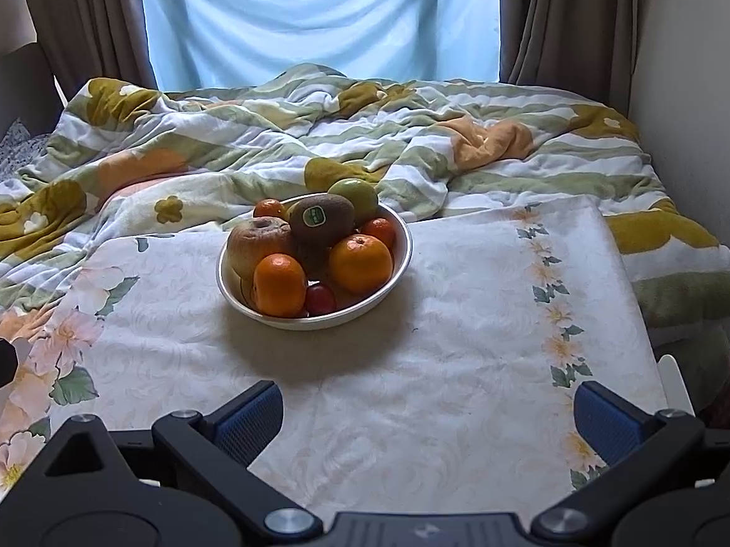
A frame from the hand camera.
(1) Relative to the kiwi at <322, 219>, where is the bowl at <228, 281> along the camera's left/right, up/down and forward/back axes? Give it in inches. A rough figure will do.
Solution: 4 inches to the left, 2 inches down and 0 inches forward
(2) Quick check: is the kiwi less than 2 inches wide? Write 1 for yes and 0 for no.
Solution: 0
